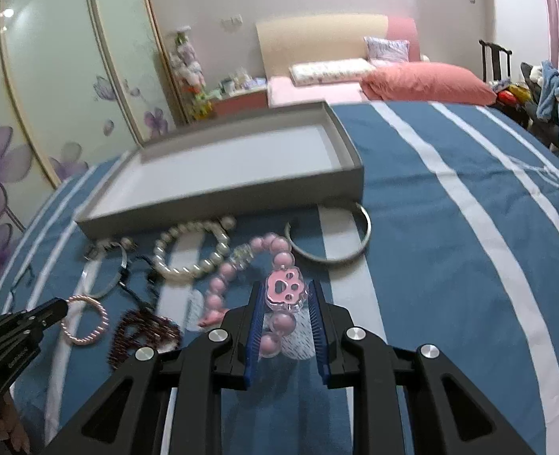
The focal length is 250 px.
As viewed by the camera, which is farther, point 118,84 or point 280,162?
point 118,84

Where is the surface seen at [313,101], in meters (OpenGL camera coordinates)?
(0.049, 0.187, -0.329)

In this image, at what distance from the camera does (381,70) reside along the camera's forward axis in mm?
1007

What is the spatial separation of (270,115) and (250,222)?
209 mm

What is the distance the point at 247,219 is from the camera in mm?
214

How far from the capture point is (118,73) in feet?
3.567

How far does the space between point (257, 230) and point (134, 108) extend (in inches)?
66.86

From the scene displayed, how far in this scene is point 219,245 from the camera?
0.617ft

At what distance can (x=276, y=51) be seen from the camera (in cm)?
169.1

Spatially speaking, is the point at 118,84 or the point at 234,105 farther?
the point at 234,105

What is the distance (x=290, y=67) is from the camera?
70.32 inches

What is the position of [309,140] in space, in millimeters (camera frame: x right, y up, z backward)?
(38, 111, -302)

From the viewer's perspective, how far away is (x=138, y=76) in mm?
1329

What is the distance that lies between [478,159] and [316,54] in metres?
2.038

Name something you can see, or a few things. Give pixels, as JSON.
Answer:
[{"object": "pink bead bracelet", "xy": [248, 275]}]

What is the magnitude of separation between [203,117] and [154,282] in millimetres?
2114

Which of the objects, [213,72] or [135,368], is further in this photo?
[213,72]

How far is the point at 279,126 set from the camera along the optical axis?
34.0 centimetres
